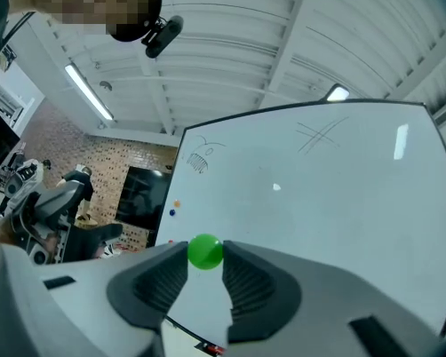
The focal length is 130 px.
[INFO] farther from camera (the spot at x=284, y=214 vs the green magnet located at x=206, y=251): spot at x=284, y=214
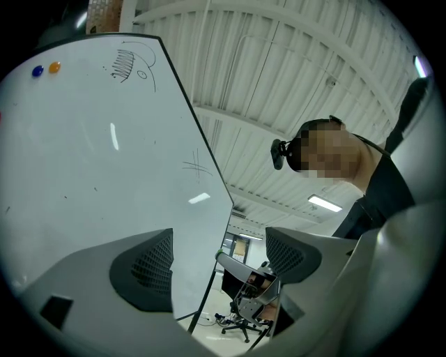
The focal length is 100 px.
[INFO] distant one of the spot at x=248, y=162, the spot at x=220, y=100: spot at x=248, y=162
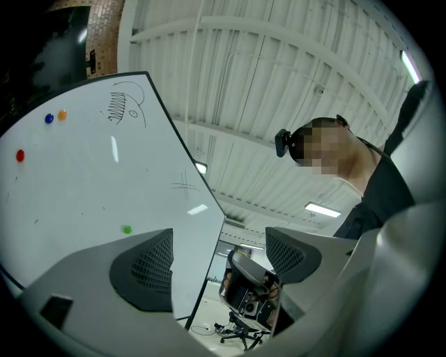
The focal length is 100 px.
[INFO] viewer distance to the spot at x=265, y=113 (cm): 125.6
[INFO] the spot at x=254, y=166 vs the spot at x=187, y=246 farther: spot at x=254, y=166
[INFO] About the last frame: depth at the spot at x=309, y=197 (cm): 201.4
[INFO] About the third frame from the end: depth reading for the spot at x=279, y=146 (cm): 43.4
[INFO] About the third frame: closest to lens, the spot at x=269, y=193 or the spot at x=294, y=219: spot at x=269, y=193
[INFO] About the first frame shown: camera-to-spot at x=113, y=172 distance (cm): 205.7
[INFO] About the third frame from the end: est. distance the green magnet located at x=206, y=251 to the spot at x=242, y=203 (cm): 32.8
